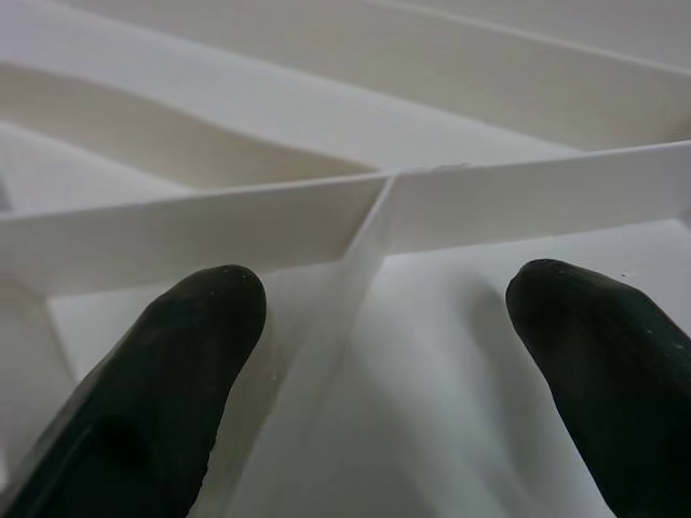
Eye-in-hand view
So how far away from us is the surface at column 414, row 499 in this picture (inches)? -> 3.6 inches.
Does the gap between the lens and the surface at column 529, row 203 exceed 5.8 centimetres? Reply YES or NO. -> YES.
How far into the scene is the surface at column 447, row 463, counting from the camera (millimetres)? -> 96 millimetres.
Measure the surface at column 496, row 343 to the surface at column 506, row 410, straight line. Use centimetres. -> 1.7 centimetres.
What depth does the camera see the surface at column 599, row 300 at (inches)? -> 2.8 inches.
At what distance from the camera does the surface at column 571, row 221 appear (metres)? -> 0.123 metres.
